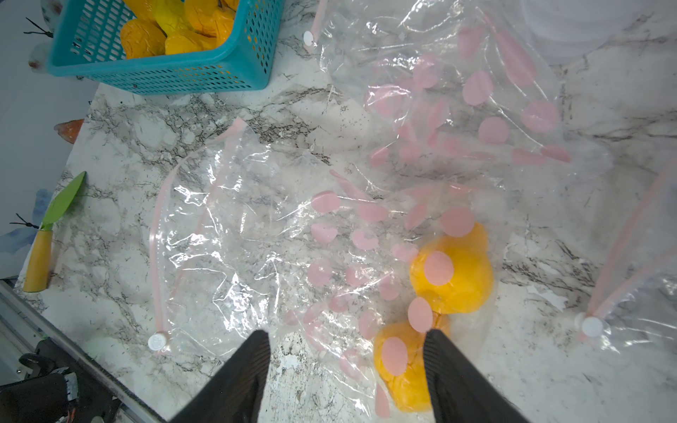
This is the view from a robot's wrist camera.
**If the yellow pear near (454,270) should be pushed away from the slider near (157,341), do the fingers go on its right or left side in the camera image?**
Left.

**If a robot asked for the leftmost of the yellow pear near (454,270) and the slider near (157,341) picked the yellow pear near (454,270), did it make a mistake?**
Yes.

